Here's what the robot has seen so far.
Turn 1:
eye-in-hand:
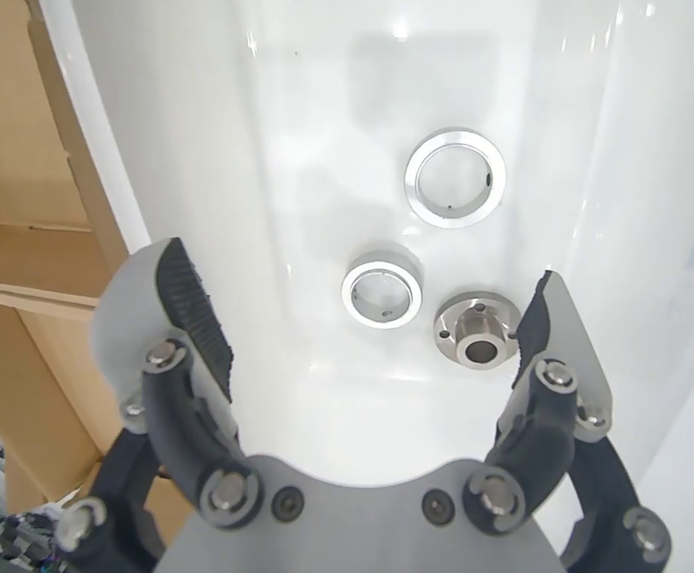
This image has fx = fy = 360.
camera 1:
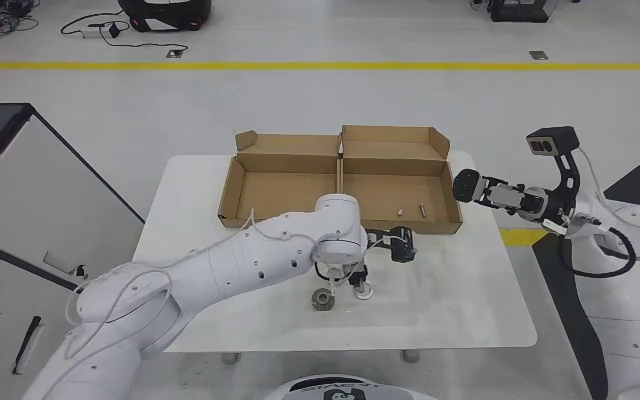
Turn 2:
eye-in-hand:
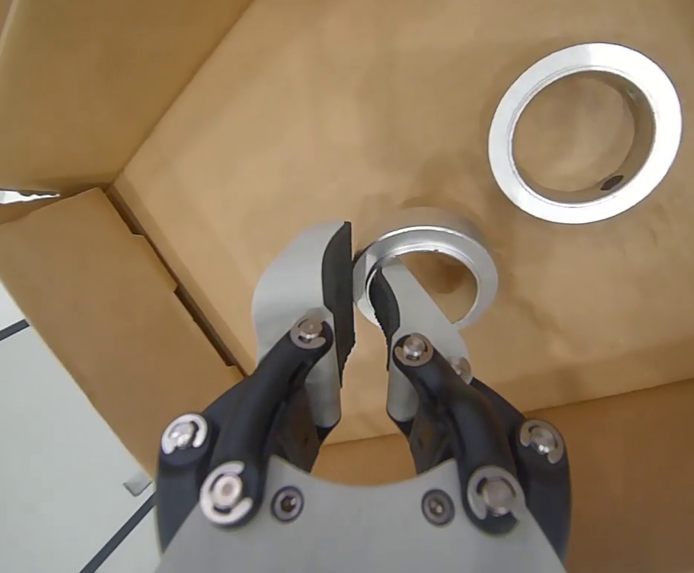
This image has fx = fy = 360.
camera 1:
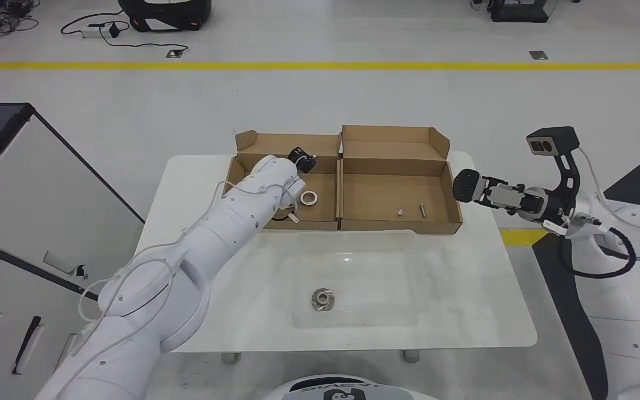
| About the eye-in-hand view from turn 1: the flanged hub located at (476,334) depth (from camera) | 20.5 cm |
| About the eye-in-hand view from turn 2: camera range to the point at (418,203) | 13.3 cm |
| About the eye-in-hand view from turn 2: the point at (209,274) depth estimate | 20.3 cm |
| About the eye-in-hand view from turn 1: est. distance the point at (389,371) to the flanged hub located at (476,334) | 8.3 cm |
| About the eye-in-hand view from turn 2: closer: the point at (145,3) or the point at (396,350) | the point at (396,350) |
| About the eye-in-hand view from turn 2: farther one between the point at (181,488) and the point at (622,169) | the point at (622,169) |
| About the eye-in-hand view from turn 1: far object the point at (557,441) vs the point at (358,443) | the point at (358,443) |
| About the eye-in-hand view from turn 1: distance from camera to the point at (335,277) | 23.1 cm |
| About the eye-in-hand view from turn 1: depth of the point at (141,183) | 21.6 cm |
